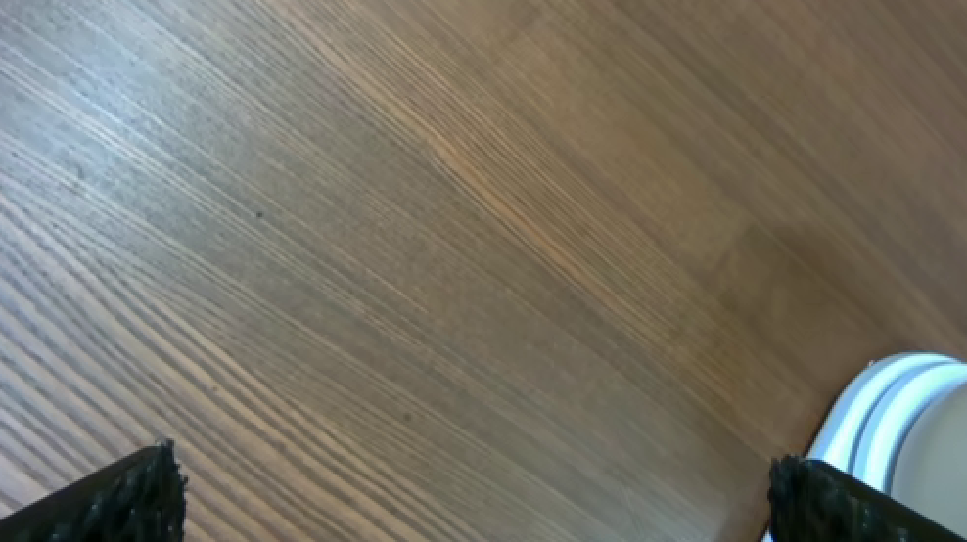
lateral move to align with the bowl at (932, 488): Right: 20.6 cm
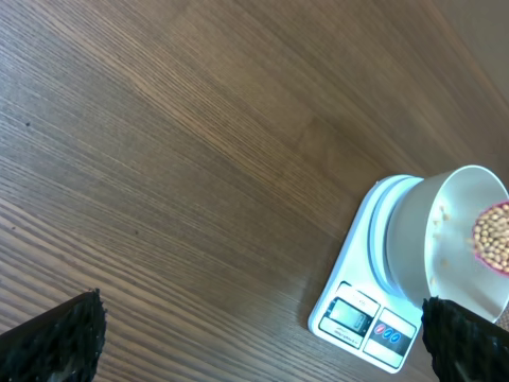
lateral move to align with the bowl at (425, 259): Right: 13.6 cm
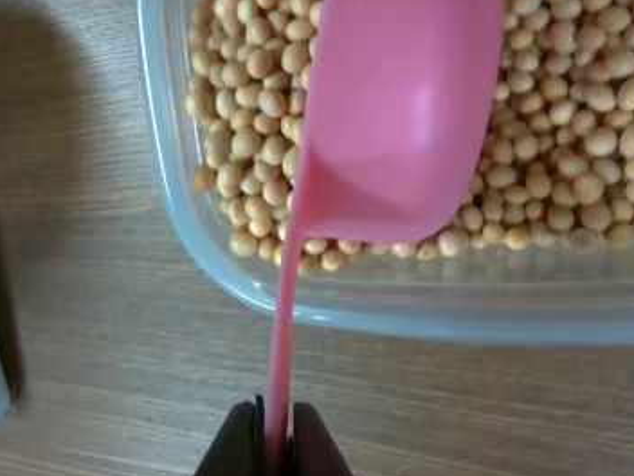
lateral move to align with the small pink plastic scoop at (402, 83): Right: 2.4 cm
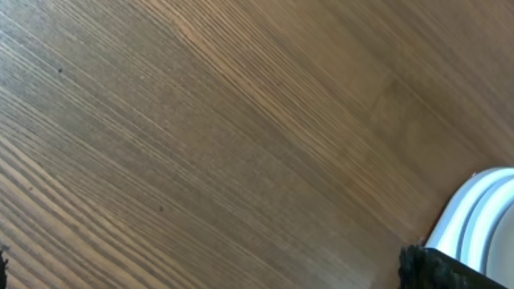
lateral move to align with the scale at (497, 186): Right: 22.9 cm
